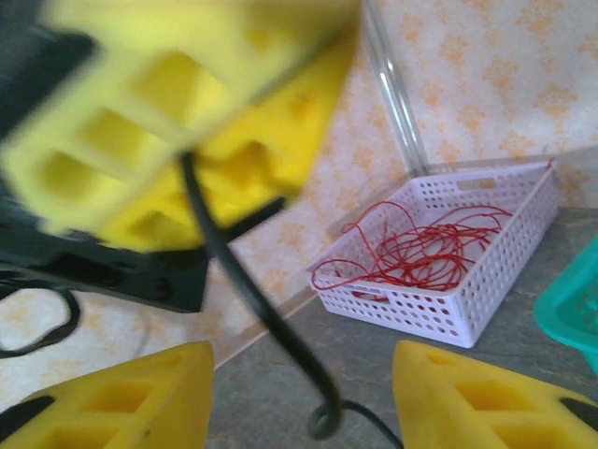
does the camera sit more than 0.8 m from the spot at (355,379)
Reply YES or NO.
NO.
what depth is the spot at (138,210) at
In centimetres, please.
It's about 6.8 cm away.
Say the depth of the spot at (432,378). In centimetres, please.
About 7.0 cm from the camera.
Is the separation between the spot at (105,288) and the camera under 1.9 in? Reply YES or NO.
NO.
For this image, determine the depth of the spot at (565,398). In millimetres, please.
63 mm.
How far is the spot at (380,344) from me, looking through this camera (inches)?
Its depth is about 18.0 in.
